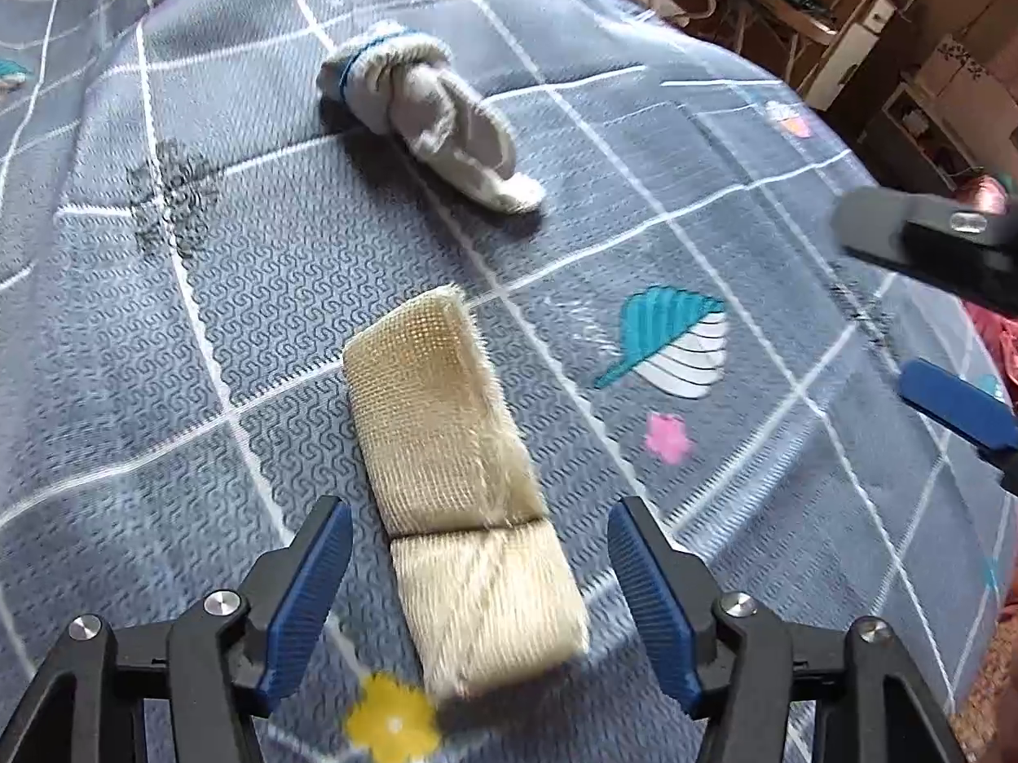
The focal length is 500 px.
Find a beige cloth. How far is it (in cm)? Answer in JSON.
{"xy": [491, 600], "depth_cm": 11.4}
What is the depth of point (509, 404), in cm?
16.6
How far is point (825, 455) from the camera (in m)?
0.183
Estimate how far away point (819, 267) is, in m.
0.247
